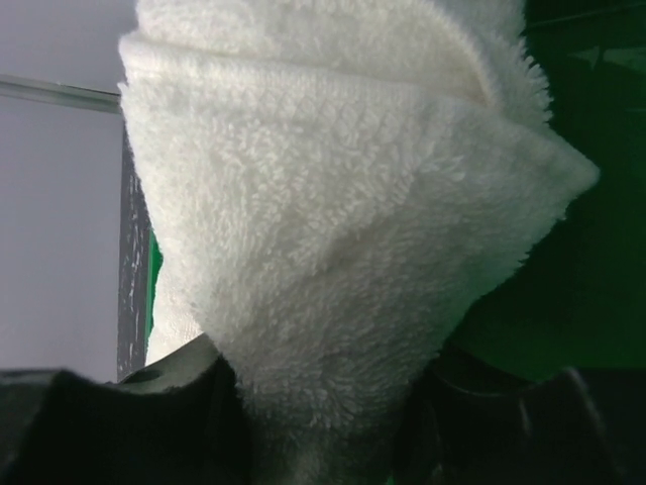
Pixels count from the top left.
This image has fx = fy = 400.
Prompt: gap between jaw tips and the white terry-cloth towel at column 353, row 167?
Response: 0.092 meters

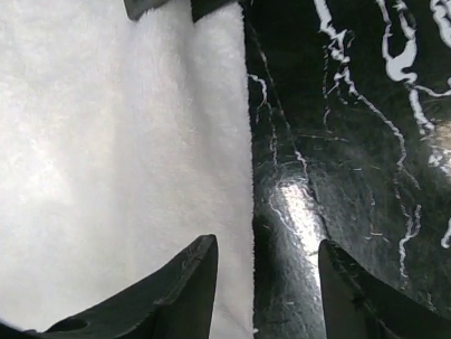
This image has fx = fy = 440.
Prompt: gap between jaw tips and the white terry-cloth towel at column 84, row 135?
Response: 0.124 meters

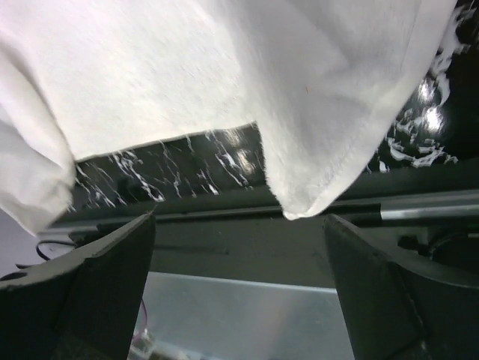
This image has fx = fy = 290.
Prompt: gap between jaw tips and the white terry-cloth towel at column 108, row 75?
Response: 0.254 meters

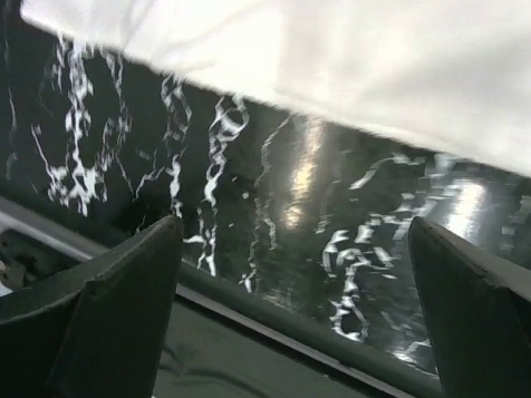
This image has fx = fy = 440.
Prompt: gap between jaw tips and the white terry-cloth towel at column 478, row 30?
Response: 0.148 meters

